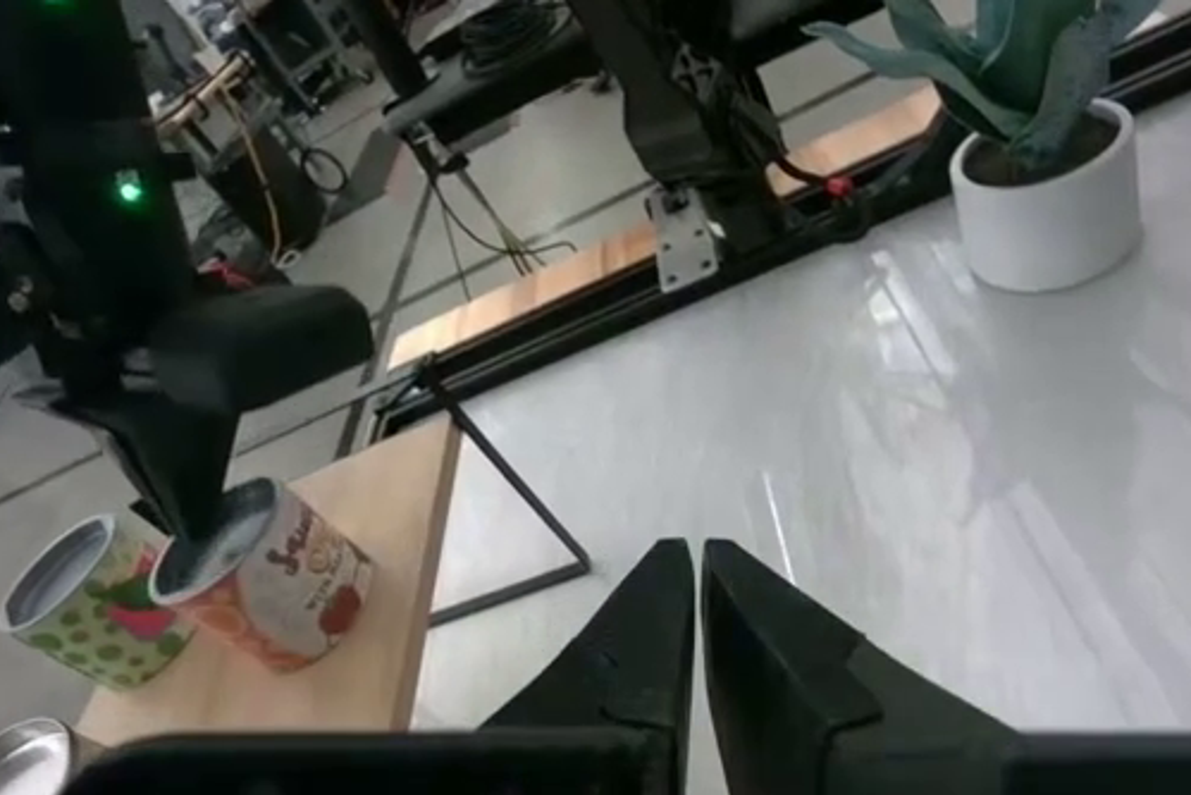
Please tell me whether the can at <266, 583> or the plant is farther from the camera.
the plant
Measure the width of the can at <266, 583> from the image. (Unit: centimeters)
about 6.4 cm
